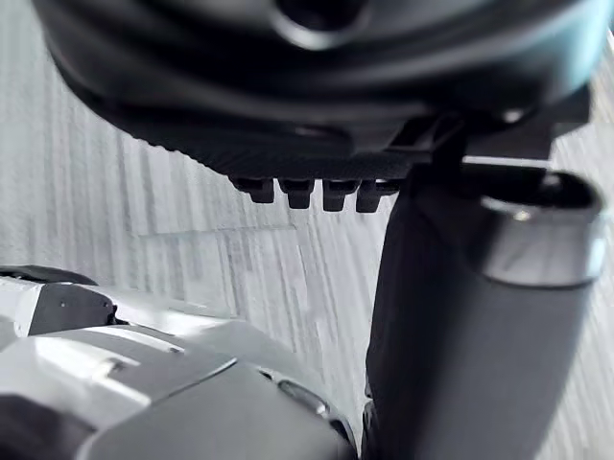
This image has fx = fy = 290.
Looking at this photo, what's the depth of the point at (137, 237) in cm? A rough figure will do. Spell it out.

fifty centimetres

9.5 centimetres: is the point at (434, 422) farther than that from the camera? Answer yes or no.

no

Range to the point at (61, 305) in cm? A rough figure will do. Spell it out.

eighteen centimetres

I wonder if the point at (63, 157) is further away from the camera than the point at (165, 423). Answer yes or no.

yes

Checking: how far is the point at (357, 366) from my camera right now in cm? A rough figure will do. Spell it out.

sixty-two centimetres

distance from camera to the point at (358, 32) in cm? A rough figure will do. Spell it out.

four centimetres

